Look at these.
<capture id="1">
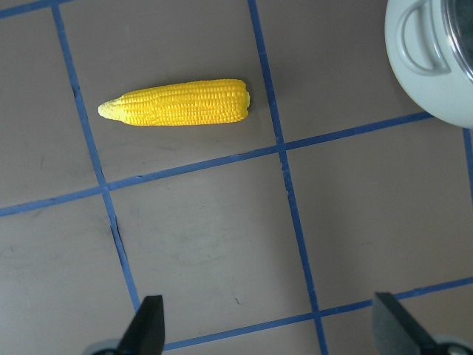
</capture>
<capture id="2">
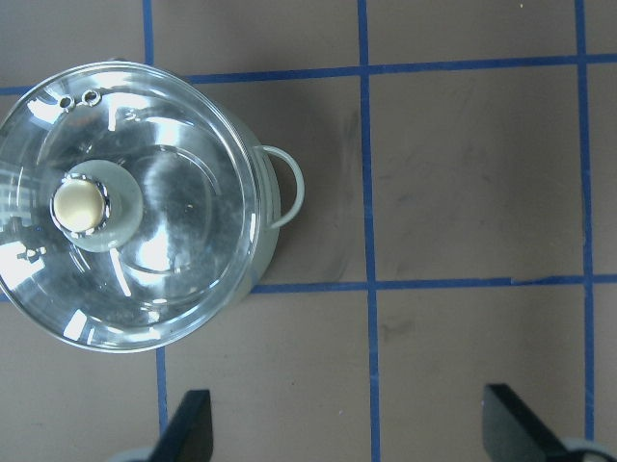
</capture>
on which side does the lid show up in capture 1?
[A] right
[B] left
A

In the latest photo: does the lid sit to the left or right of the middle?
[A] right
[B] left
B

